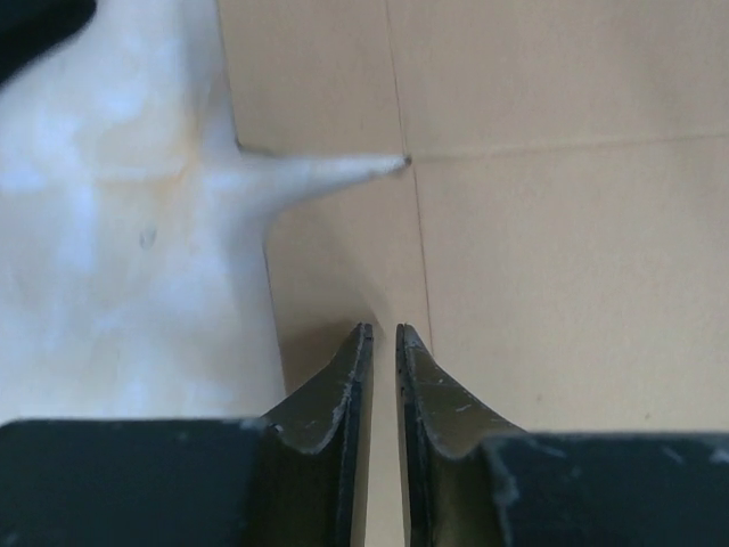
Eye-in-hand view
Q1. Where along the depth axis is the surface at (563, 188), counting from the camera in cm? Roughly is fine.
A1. 18

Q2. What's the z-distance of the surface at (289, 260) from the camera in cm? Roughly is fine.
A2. 16

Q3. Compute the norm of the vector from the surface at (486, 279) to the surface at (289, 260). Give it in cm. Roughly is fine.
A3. 7

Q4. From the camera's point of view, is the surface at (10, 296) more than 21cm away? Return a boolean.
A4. False

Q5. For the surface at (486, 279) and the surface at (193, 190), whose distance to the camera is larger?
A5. surface at (486, 279)

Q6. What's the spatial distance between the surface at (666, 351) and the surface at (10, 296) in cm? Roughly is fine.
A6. 23

